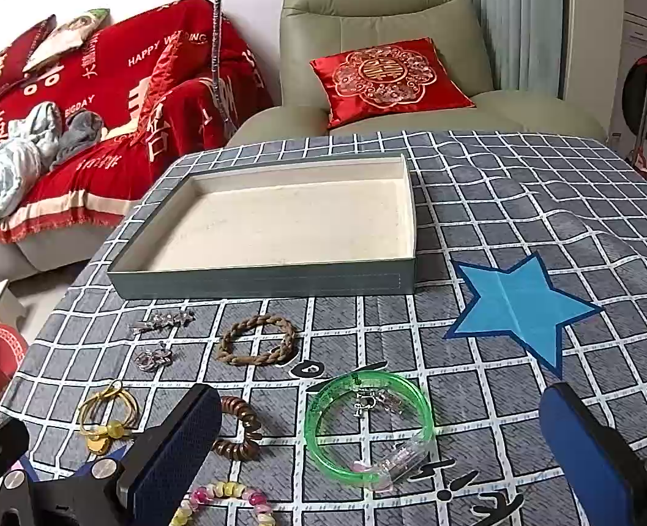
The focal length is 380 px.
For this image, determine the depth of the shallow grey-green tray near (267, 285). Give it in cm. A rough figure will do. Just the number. 30
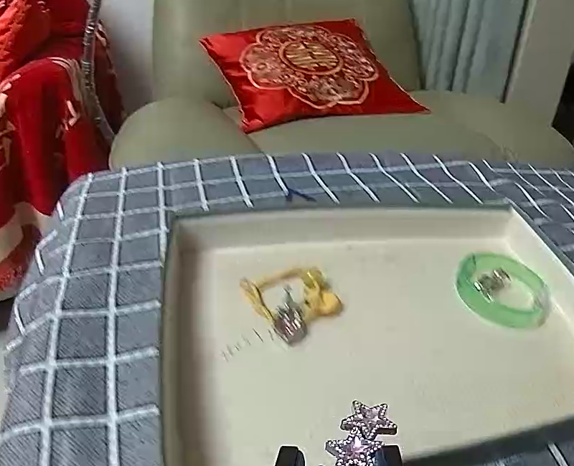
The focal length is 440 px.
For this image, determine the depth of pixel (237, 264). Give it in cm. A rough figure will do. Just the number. 32
